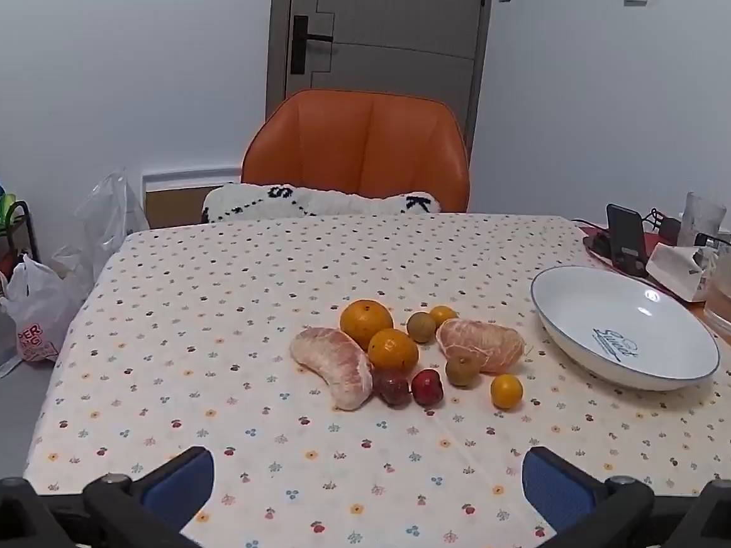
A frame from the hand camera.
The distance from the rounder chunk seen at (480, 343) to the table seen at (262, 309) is 0.202 m.
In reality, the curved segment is 0.038 m wide.
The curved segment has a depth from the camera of 0.348 m.
